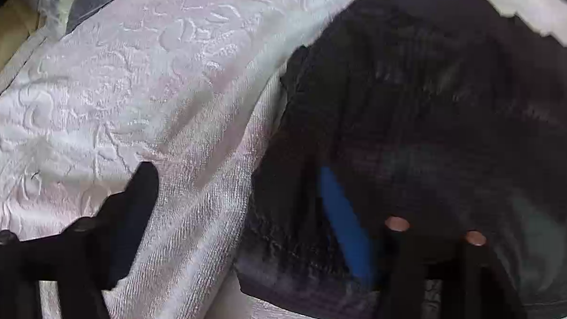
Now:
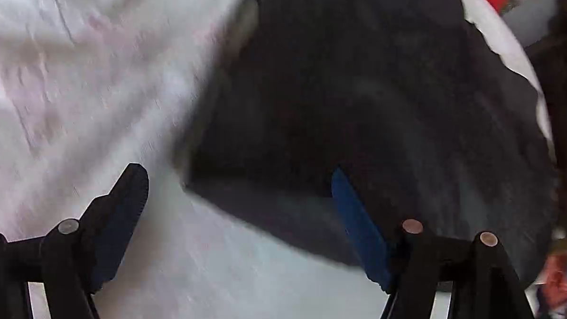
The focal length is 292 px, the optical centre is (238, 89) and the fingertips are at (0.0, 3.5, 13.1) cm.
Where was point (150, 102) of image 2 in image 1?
[205, 218]
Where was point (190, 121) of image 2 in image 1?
[242, 229]
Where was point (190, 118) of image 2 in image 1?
[241, 227]
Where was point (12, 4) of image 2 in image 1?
[75, 147]
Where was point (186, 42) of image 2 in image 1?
[229, 158]
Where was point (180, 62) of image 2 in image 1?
[225, 178]
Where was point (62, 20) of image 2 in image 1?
[120, 157]
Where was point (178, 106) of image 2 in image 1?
[229, 217]
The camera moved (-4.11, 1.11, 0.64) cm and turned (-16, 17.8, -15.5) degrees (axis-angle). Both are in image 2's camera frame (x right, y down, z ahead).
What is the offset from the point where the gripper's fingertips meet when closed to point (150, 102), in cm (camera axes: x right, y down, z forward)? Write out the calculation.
In image 1: (205, 218)
Lens distortion: small
Corrected for the turn = (205, 218) rotated by (16, -17.8, 15.5) degrees = (89, 112)
Parallax in x = 89 - 150 = -61 px
Pixels from centre = 89 - 238 = -149 px
Depth = (focal length × move right - pixels from centre × move ahead) / parallax = (292 × (-4.11) - (-149) × 0.64) / (-61) = (-1200.12 - (-95.36)) / (-61) = -1104.76 / (-61) = 18.1 cm
Right of the camera ≈ -5.6 cm
Down from the camera ≈ 0.8 cm
From the fingertips = (right, down, depth) - fingertips = (-5.6, 0.8, 18.1) - (0.0, 3.5, 13.1) = (-5.6, -2.7, 5.0) cm
Between the fingers? no
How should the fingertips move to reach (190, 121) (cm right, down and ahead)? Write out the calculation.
In image 1: (242, 229)
Lens distortion: significant, but it mostly cancels in the depth
Corrected for the turn = (242, 229) rotated by (16, -17.8, 15.5) degrees = (126, 128)
Parallax in x = 126 - 190 = -64 px
Pixels from centre = 126 - 238 = -112 px
Depth = (focal length × move right - pixels from centre × move ahead) / parallax = (292 × (-4.11) - (-112) × 0.64) / (-64) = (-1200.12 - (-71.68)) / (-64) = -1128.44 / (-64) = 17.6 cm
Right of the camera = (x - centre x) × depth / focal length = (190 - 238) × 17.6 / 292 = -2.9 cm
Down from the camera = (y - centre y) × depth / focal length = (121 - 89) × 17.6 / 292 = 1.9 cm
From the fingertips = (right, down, depth) - fingertips = (-2.9, 1.9, 17.6) - (0.0, 3.5, 13.1) = (-2.9, -1.6, 4.5) cm
Between the fingers? no
